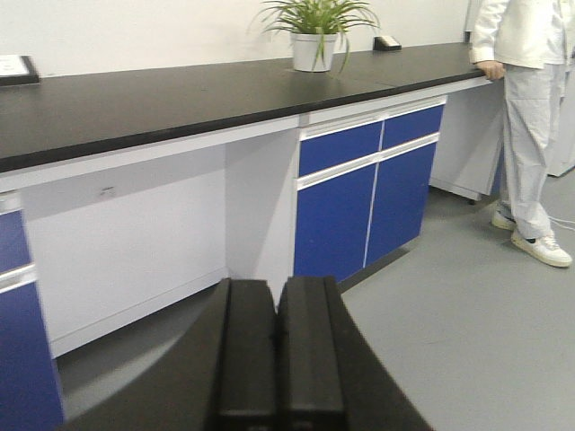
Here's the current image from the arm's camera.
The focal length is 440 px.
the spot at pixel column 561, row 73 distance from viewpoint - 181.3 centimetres
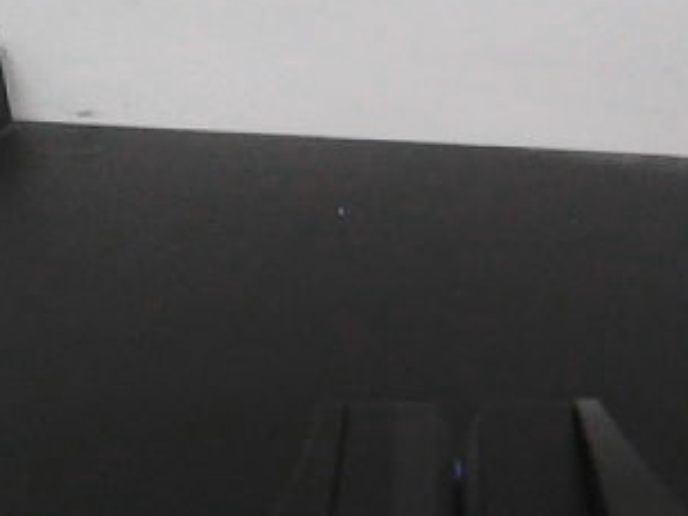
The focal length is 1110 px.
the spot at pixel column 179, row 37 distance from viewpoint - 86.6 centimetres
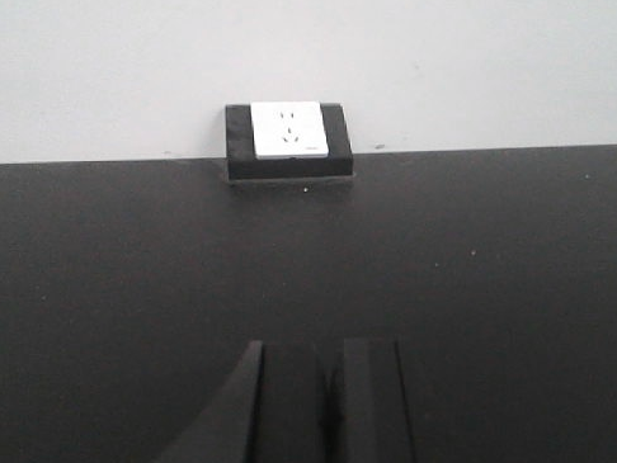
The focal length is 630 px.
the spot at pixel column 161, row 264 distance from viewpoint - 55.0 centimetres
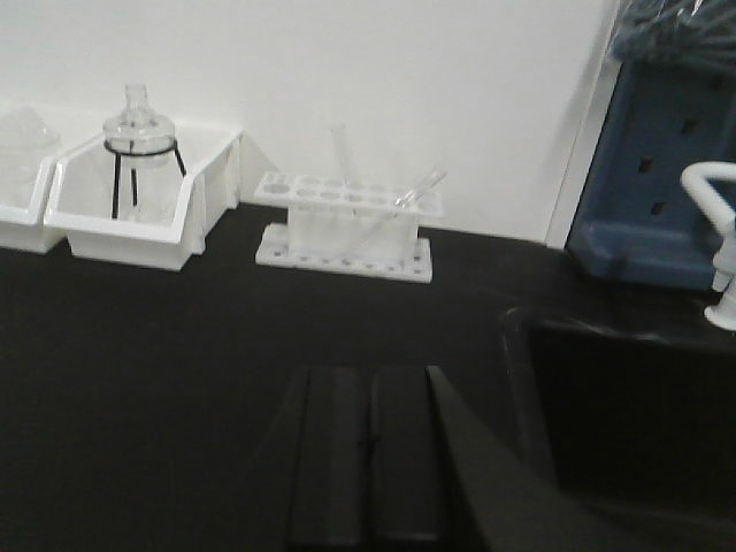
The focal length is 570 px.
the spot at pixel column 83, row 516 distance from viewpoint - 40.0 centimetres
